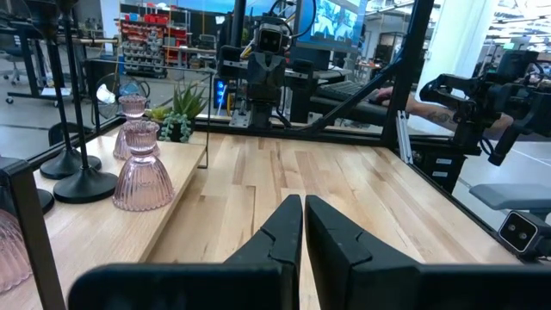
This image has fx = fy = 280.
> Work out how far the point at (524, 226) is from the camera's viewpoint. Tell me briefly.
0.413 m from the camera.
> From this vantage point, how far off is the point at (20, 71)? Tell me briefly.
Around 3.114 m.
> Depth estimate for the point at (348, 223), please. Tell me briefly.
Close to 0.079 m.
